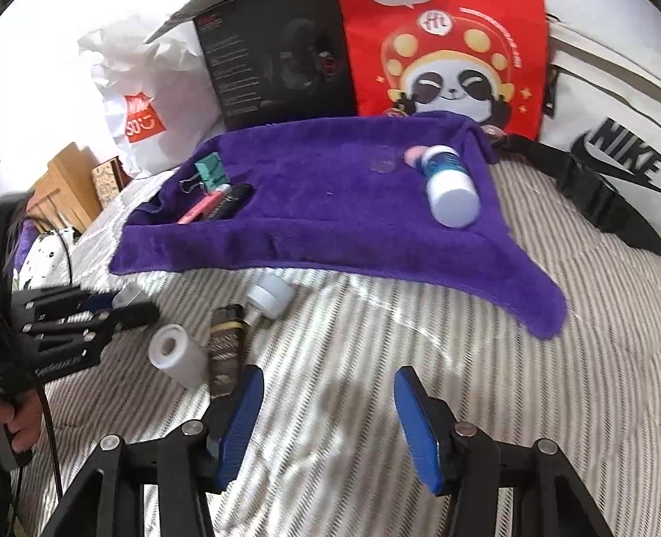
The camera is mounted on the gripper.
Which one is closer up, the spot at pixel column 424, row 365 or the spot at pixel column 419, row 204? -> the spot at pixel column 424, row 365
Is the spot at pixel column 99, row 184 further back in the scene than the spot at pixel column 338, row 74? Answer yes or no. -> yes
What depth does the camera see the spot at pixel column 304, row 168 at? -> ~30.3 cm
Which of the spot at pixel column 219, row 128 and the spot at pixel column 296, row 146 is the camera farther from? -> the spot at pixel column 219, row 128
Give an estimate of the distance between the spot at pixel column 338, row 74 and the spot at pixel column 304, row 168. -> ~14.2 cm
